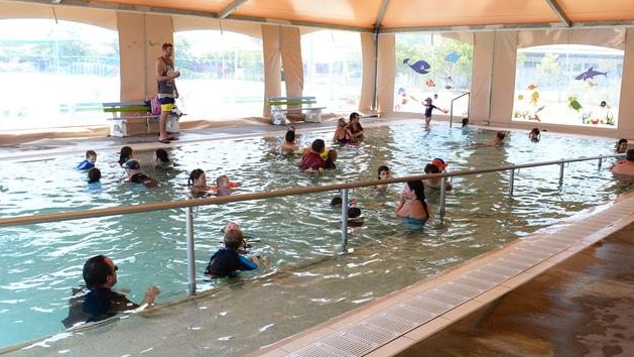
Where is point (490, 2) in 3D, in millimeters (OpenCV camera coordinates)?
(5703, -5785, 18814)

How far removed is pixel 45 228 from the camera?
6583mm

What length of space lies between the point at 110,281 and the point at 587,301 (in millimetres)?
3456

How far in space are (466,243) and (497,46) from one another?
1570 centimetres

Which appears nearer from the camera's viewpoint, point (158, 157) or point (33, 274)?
point (33, 274)

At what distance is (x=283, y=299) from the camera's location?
14.9 feet

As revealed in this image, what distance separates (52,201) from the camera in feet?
26.5

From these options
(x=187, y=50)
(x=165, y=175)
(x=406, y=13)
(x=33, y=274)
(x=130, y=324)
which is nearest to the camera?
(x=130, y=324)

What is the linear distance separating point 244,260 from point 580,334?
9.42ft

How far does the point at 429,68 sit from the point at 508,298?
63.4 ft

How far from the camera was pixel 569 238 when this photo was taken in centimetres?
597

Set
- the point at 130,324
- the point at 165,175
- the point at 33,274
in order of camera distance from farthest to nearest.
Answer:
the point at 165,175 > the point at 33,274 > the point at 130,324

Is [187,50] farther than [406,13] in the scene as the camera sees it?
No

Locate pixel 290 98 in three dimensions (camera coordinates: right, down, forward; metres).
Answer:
(-0.87, -2.66, 19.02)

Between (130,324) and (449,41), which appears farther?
(449,41)

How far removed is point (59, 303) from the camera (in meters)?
4.80

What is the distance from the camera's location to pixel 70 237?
6.42m

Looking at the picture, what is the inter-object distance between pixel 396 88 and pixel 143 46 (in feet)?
36.9

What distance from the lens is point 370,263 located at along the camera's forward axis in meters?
5.62

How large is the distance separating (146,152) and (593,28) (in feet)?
47.4

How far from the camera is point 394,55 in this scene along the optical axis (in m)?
23.0

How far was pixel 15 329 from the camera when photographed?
426 cm

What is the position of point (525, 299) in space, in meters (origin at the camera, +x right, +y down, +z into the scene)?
(1.52, 0.88, 4.18)
